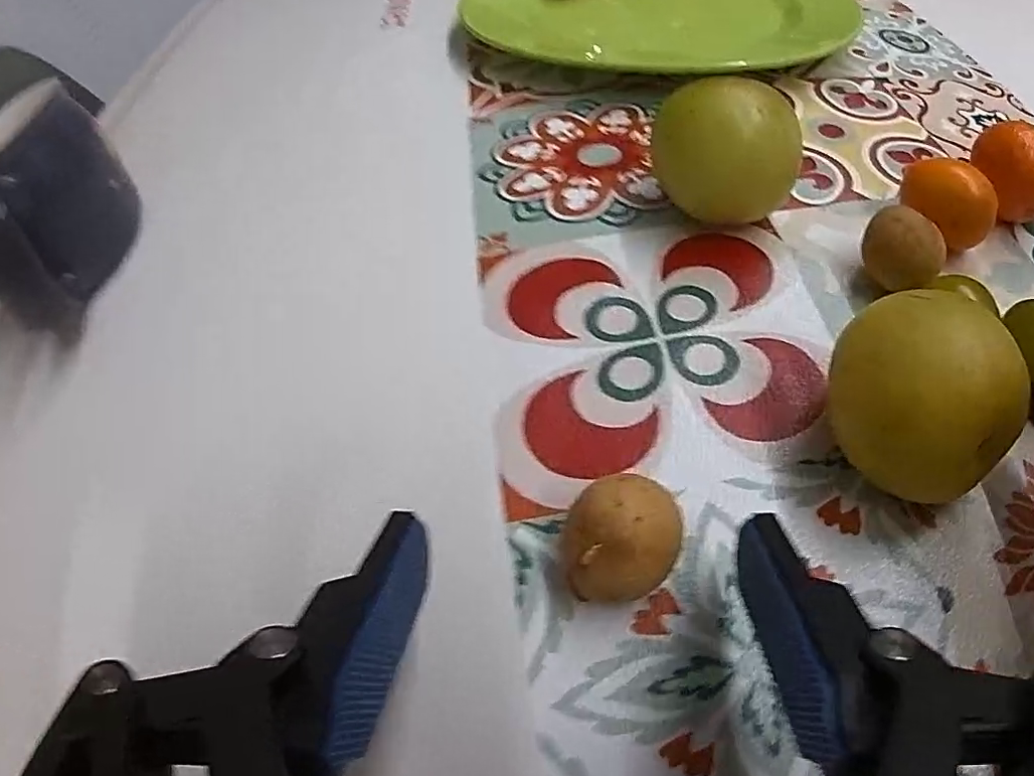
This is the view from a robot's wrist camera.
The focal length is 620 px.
Question: The green plate at 747,6 from the rough tan fruit at 625,524, distance (inches)? Just the number.
Answer: 12.1

Question: Between the green plate and the rough tan fruit at 625,524, which is nearer the lens?
Answer: rough tan fruit

Question: What gripper opening do I need for the rough tan fruit at 625,524 (inches)? Just the number.
Answer: 1.0

